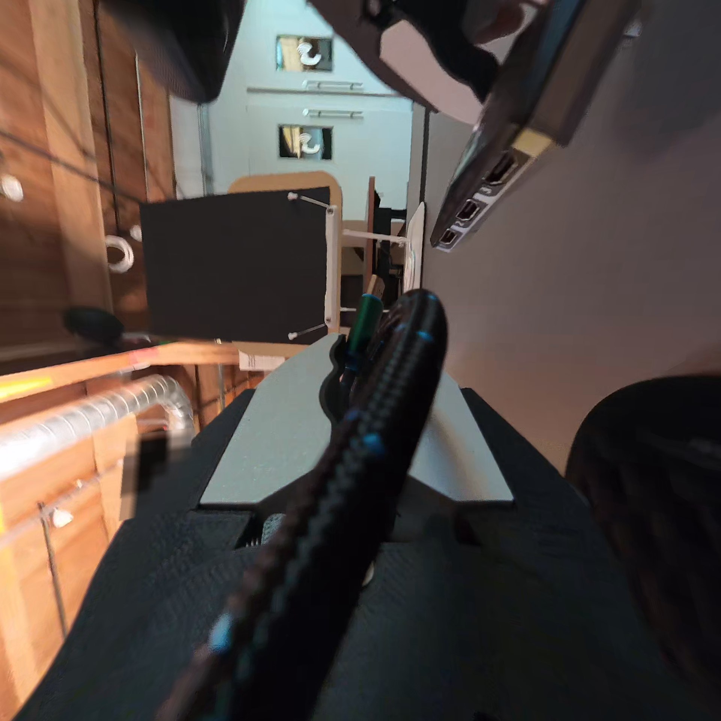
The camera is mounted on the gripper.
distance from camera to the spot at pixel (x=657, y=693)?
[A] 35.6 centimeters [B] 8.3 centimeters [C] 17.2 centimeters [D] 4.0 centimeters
D

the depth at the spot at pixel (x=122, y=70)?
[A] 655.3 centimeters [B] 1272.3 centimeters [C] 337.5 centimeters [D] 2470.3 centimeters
C

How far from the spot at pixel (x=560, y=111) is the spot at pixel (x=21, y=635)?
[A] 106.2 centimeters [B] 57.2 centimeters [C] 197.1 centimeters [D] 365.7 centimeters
D

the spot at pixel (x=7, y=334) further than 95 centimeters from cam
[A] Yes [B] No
A

